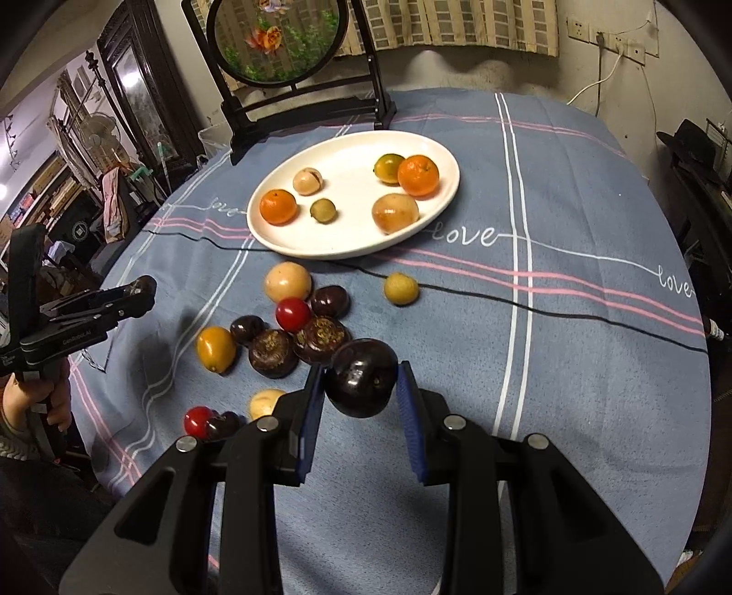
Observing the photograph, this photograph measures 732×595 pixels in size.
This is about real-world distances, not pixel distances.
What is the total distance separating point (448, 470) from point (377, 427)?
0.125 meters

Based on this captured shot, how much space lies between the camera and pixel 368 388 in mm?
115

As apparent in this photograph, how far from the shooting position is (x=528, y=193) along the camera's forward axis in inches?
10.18

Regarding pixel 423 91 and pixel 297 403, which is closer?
pixel 297 403

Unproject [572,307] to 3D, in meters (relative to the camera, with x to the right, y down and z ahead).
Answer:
(0.167, 0.007, 0.178)

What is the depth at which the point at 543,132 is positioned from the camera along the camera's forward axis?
31.8 centimetres

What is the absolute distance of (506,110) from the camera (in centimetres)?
37.5

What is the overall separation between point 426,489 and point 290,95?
646 millimetres

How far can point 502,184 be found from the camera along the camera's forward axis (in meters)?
0.276

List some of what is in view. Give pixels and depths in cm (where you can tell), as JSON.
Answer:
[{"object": "smaller glossy dark purple fruit", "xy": [362, 375], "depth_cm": 11.7}, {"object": "round painted screen", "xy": [279, 41]}, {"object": "small yellow fruit", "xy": [401, 288], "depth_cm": 22.0}, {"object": "white oval plate", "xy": [352, 242]}]

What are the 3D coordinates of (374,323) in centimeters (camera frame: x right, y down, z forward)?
(0.9, 2.0, 22.9)

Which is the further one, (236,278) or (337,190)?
(337,190)

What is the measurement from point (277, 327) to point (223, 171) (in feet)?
1.523

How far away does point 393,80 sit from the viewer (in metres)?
0.884

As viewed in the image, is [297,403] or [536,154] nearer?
[297,403]

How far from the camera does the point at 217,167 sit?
0.545 m

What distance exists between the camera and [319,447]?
7.04 inches

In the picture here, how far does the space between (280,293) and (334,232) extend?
9.4cm
